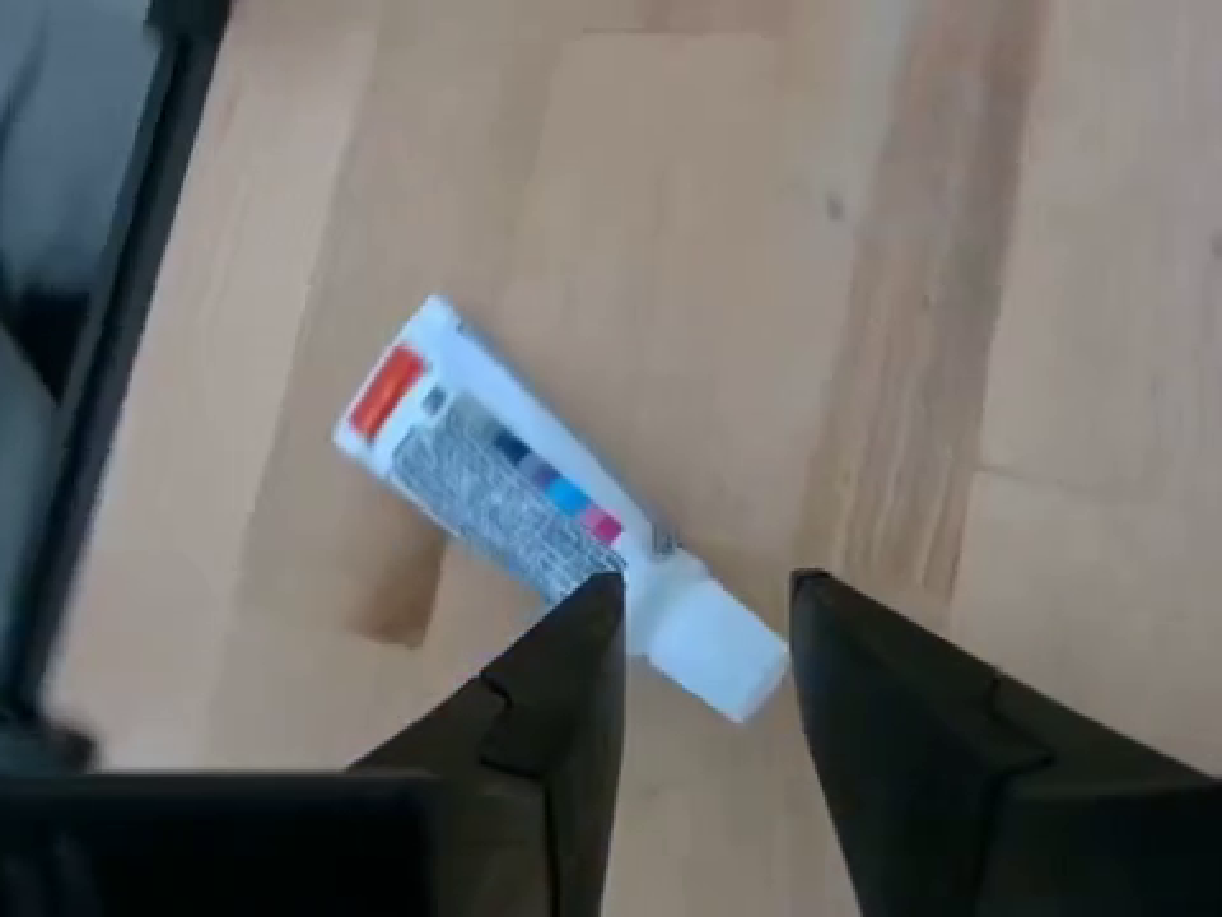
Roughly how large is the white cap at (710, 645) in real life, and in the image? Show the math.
Actual span ≈ 2.2 cm
Edges: (664, 607), (770, 695)
Apparent span = √((770 - 664)² + (695 - 607)²) = 138 px
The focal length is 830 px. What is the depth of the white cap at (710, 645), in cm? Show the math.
Depth = focal length · actual span / apparent span = 830 · 2.2 / 138 = 13.2 cm
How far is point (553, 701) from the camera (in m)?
0.069
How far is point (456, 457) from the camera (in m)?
0.155
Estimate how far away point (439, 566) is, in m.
0.164
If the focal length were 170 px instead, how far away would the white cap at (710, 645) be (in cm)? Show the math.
Depth = focal length · actual span / apparent span = 170 · 2.2 / 138 = 2.7 cm
